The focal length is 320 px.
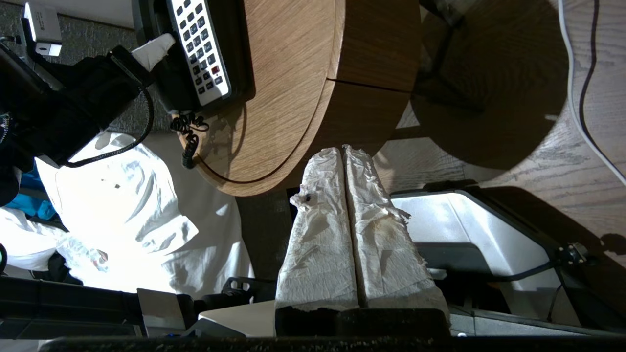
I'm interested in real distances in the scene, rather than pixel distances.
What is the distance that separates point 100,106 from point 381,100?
12.62 inches

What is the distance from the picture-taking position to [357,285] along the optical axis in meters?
0.080

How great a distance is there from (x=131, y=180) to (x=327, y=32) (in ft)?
2.194

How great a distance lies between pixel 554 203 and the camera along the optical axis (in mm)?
696

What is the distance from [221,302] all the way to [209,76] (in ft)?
1.540

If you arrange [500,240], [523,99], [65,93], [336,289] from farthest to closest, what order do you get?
[523,99], [500,240], [65,93], [336,289]

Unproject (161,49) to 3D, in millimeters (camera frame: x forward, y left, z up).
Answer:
(405, 196, 163)

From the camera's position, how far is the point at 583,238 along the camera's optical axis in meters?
0.658

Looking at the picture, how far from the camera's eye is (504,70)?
766mm

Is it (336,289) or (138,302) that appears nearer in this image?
(336,289)

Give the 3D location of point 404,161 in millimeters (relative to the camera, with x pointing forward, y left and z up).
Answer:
(1006, -290, 49)

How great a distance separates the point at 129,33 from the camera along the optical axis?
2.526 ft

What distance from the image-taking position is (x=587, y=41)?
63.0 centimetres

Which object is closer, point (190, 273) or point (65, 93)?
point (65, 93)

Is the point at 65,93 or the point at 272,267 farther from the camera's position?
the point at 272,267

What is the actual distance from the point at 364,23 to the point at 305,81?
0.254 feet

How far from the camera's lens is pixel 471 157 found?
84.4cm

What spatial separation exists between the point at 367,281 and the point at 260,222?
0.943 m

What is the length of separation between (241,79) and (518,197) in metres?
0.712

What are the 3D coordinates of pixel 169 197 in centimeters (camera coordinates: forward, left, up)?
(77.6, 35.6, -5.3)

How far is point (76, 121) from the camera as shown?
337 millimetres

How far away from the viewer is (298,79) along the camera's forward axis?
322mm

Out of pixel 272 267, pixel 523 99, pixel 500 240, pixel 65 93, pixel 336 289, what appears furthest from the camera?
pixel 272 267
